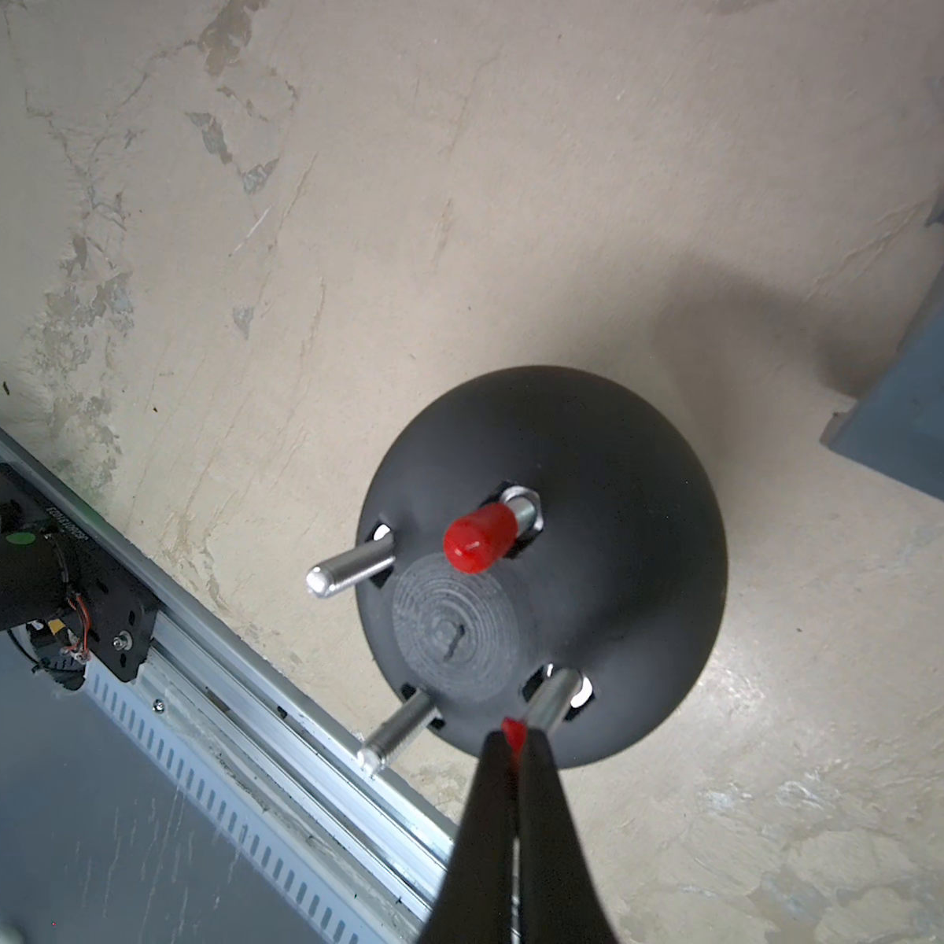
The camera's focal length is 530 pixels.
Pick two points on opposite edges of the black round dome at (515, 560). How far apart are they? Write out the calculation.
Real span ≈ 10.2 cm
Edge pixels: (357, 537), (725, 591)
Span in the image = √((725 - 357)² + (591 - 537)²) = 372 px
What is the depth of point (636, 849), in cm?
24.7
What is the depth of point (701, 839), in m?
0.234
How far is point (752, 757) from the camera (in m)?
0.221
